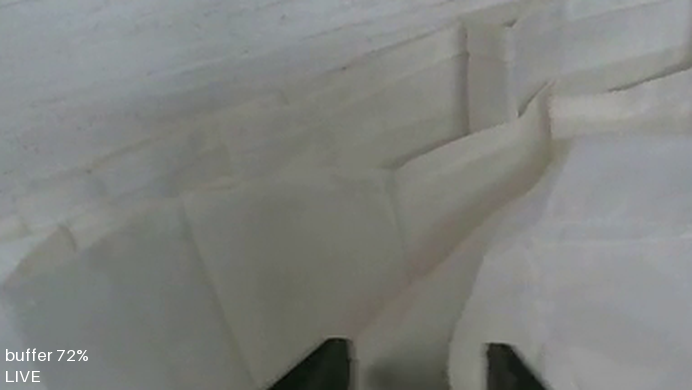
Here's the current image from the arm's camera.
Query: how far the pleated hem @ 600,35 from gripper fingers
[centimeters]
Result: 10 cm
